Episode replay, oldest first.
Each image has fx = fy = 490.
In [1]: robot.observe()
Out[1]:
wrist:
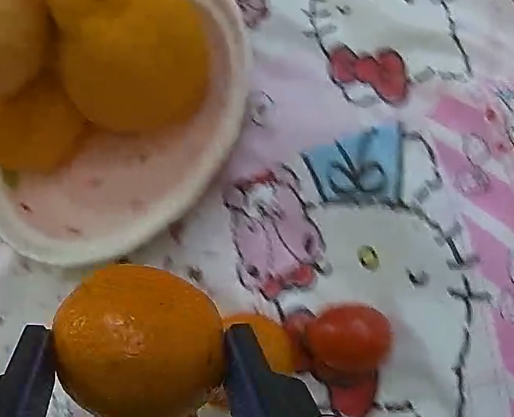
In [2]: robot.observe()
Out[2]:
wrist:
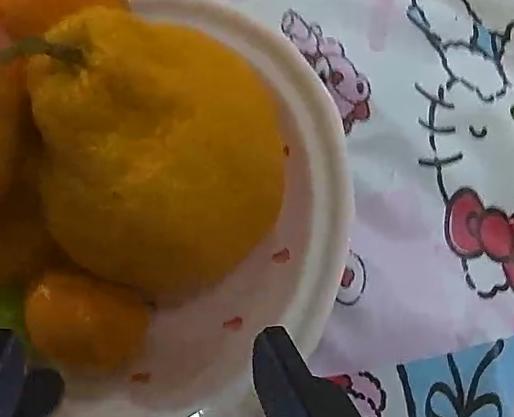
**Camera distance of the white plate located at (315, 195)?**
In this image, the depth of the white plate located at (315, 195) is roughly 0.16 m.

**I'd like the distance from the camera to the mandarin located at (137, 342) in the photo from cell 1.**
The camera is separated from the mandarin located at (137, 342) in the photo from cell 1 by 0.10 m.

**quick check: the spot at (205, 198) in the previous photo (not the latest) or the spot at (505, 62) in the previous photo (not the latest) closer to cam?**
Checking the spot at (205, 198) in the previous photo (not the latest) against the spot at (505, 62) in the previous photo (not the latest), the one with less depth is the spot at (505, 62) in the previous photo (not the latest).

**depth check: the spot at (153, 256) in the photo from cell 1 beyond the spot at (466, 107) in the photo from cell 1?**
yes

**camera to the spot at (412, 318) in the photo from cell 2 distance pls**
The spot at (412, 318) in the photo from cell 2 is at a depth of 0.16 m.

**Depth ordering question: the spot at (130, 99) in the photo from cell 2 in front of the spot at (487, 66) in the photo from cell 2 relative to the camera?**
yes

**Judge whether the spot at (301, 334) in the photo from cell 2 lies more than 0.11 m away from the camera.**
yes

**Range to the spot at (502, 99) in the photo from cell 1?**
Relative to the camera, the spot at (502, 99) in the photo from cell 1 sits at a depth of 0.20 m.

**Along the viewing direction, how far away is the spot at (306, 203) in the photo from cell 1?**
The distance from the camera to the spot at (306, 203) in the photo from cell 1 is 0.23 m.

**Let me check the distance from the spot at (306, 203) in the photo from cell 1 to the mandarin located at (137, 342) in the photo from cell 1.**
The distance separating the spot at (306, 203) in the photo from cell 1 and the mandarin located at (137, 342) in the photo from cell 1 is roughly 0.14 m.

